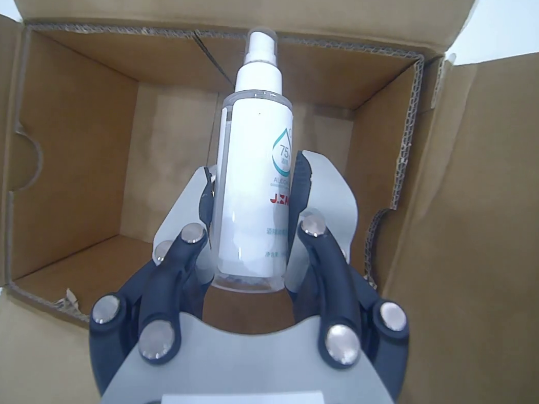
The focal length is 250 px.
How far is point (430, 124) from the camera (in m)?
0.130
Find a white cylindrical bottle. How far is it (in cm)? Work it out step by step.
Location: (254, 159)
Edge pixels: (217, 158), (291, 161)
Apparent size = √((291 − 217)² + (161 − 158)²) = 74 px
Real size ≈ 3.6 cm
Depth = focal length × real size / apparent size = 250 × 3.6 / 74 = 12.2 cm
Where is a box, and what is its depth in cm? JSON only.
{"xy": [78, 119], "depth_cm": 25.7}
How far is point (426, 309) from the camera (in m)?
0.114
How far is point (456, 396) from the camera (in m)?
0.093
